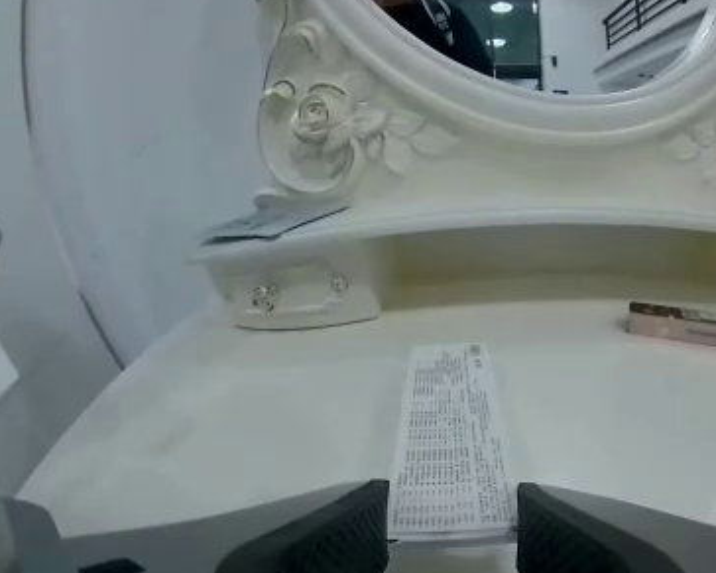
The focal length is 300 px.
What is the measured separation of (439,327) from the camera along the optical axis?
0.778 ft

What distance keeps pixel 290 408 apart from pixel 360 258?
0.418 ft

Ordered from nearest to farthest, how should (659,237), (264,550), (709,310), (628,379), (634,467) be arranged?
1. (264,550)
2. (634,467)
3. (628,379)
4. (709,310)
5. (659,237)

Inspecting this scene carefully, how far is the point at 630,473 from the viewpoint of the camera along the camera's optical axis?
77mm

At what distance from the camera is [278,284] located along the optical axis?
0.275 metres

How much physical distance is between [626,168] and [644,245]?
9.1 centimetres

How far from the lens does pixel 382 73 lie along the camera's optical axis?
0.912 feet

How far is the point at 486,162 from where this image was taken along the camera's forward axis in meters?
0.282

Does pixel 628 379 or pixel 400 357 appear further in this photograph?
pixel 400 357

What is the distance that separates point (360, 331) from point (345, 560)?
0.198 meters

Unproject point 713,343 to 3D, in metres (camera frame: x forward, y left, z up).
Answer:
(0.114, -0.257, -0.032)

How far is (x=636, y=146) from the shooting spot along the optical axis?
207mm

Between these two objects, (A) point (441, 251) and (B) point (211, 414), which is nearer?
(B) point (211, 414)

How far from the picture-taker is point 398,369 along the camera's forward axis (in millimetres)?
200

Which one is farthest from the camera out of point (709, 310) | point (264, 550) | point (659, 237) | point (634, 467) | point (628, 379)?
point (659, 237)

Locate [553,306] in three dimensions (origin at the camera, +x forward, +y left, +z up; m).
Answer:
(0.224, -0.171, -0.013)

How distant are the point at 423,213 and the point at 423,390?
0.131 meters

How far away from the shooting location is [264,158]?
0.362 meters

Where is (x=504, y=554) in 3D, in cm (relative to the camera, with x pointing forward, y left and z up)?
(8.0, -5.1, -10.9)

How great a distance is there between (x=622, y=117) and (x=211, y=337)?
1.589 ft

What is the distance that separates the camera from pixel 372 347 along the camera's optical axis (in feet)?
0.771

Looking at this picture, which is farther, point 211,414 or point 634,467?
point 211,414

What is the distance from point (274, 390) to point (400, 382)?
9.5cm
